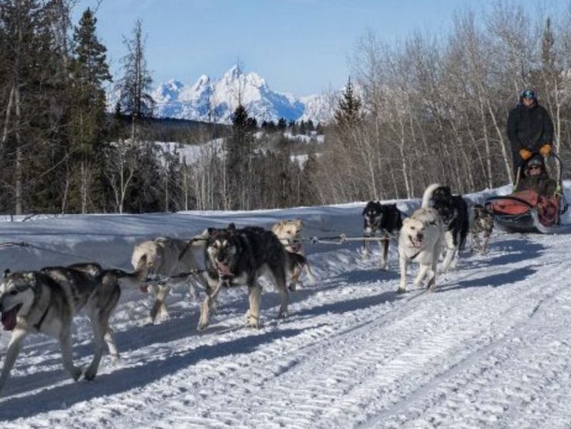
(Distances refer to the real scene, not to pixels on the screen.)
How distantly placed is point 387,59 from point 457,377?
35.8m

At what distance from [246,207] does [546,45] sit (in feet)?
72.7

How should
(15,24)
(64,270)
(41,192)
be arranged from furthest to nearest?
(41,192) → (15,24) → (64,270)

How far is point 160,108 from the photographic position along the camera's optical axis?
42.2m

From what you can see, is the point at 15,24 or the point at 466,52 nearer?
the point at 15,24

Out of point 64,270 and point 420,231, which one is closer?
point 64,270

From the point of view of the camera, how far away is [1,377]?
198 inches

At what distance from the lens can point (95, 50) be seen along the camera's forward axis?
36.0 metres

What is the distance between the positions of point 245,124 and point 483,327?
158ft

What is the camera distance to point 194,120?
2389 inches

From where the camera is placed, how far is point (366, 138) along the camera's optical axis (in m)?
40.8

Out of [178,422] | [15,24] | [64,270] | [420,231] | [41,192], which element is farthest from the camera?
[41,192]

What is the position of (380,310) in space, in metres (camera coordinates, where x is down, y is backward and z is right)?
(0.91, -7.81, 0.89)

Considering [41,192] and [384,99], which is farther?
[384,99]

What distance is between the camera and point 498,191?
21.0 m

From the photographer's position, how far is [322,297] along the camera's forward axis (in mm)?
8944

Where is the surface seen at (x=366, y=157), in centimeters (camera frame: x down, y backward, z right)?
(-288, -4156, 406)

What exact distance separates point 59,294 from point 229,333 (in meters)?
1.85

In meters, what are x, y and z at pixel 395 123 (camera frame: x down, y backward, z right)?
(-4.46, -40.56, 5.39)

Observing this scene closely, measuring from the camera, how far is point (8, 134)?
13.6 m

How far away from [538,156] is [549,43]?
24.8 meters

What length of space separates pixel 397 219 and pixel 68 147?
10.1 m

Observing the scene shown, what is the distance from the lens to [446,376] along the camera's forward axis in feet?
16.9
